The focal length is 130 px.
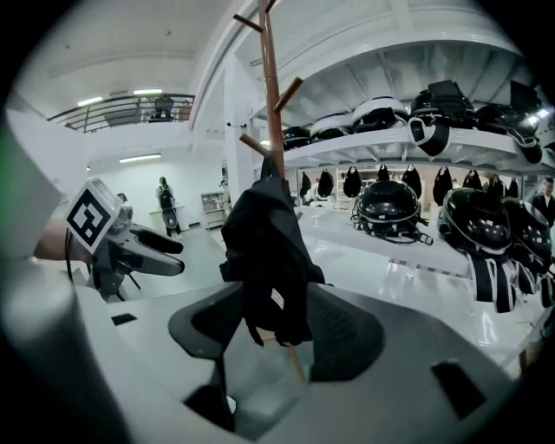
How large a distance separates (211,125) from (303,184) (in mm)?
2873

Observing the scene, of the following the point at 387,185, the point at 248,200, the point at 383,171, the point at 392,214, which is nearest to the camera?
the point at 248,200

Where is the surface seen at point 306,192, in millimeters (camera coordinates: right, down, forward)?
(306, -304, 1393)

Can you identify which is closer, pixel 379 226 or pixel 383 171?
pixel 379 226

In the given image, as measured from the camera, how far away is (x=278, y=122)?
268 mm

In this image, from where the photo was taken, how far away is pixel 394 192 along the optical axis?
477mm

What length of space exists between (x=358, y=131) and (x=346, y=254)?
41.40 inches

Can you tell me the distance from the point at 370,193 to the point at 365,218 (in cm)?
13.0

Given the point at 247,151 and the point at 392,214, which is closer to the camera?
the point at 392,214

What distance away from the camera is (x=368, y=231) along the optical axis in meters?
0.528

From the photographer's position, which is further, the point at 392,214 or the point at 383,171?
the point at 383,171

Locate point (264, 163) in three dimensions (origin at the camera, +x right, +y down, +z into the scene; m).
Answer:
(-0.031, -0.130, 0.288)

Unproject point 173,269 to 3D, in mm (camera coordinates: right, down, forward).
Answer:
(-156, 73, 156)

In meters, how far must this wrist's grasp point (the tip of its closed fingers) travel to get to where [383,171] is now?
1.158

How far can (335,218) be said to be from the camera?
0.842 metres

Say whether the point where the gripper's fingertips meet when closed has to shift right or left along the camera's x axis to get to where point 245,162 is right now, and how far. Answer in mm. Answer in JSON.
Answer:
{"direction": "left", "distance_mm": 262}

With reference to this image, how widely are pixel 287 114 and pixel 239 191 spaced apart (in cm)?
78.1

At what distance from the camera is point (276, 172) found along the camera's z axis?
0.287 m

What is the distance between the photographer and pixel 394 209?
17.97 inches

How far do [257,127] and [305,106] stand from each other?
44.7 centimetres

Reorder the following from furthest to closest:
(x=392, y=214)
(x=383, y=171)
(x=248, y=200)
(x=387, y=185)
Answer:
(x=383, y=171) → (x=387, y=185) → (x=392, y=214) → (x=248, y=200)

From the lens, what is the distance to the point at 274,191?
25.2 cm

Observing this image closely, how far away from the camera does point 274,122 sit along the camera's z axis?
264mm

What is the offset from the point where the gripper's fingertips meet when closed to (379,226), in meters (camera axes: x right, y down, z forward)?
(0.441, -0.023, 0.376)

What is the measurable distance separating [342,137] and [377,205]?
33.9cm

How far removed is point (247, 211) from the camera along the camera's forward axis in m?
0.261
